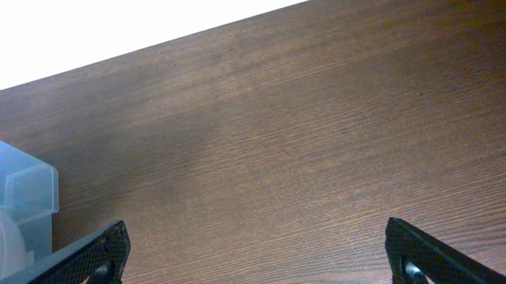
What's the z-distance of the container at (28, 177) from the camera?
36.1 cm
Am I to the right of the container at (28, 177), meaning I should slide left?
yes
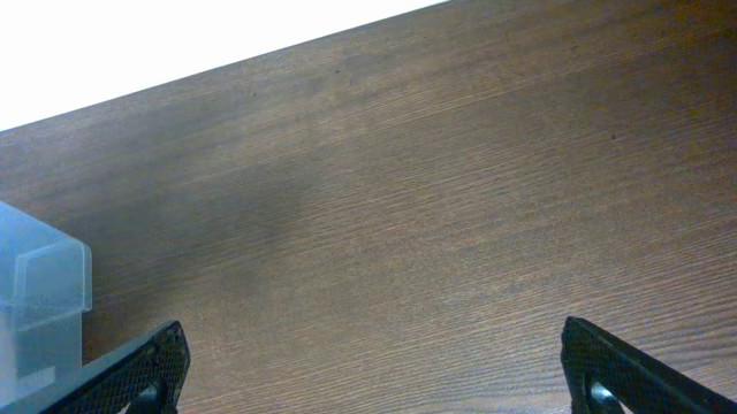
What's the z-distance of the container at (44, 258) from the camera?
36.2 cm
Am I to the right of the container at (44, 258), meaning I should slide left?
yes
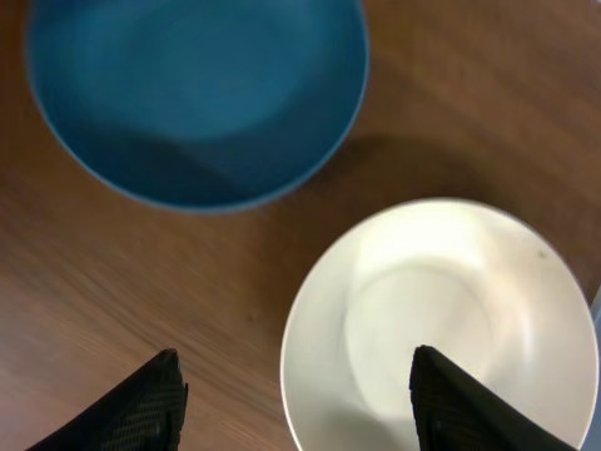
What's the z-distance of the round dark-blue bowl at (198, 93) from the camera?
29.1 cm
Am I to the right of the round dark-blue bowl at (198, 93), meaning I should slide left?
yes
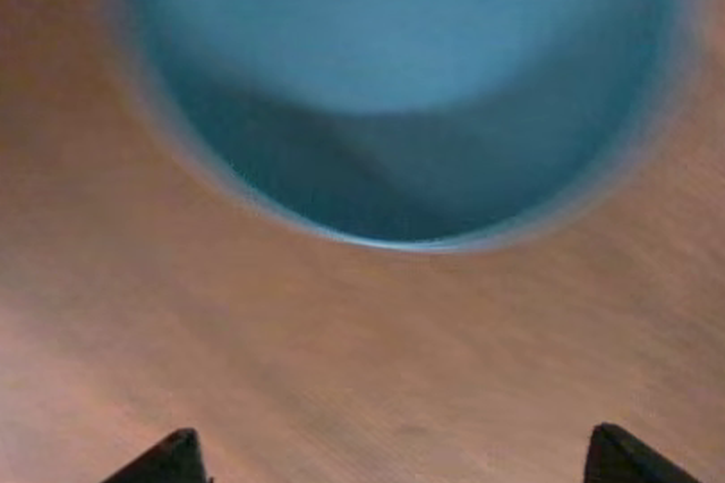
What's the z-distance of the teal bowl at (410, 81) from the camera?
24.7 cm
